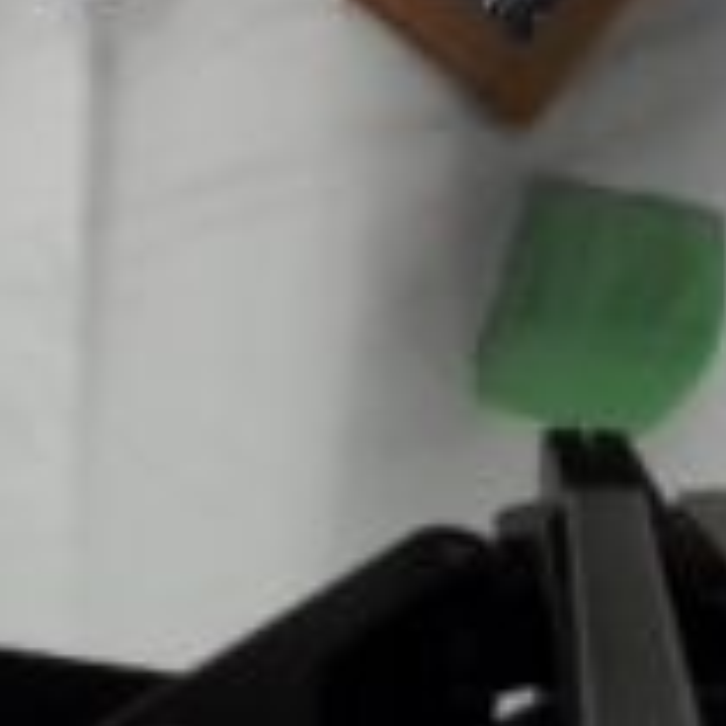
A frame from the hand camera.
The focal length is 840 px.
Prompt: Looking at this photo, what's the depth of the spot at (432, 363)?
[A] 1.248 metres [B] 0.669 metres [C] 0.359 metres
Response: C

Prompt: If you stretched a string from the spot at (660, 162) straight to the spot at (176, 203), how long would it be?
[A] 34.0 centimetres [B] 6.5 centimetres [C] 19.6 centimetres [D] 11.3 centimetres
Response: C

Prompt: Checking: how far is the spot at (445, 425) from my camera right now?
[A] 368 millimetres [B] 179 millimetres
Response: A

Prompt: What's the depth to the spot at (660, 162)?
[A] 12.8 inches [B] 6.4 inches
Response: A

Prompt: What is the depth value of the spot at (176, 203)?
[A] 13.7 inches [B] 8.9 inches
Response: A

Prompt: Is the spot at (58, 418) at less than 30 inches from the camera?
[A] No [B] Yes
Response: B

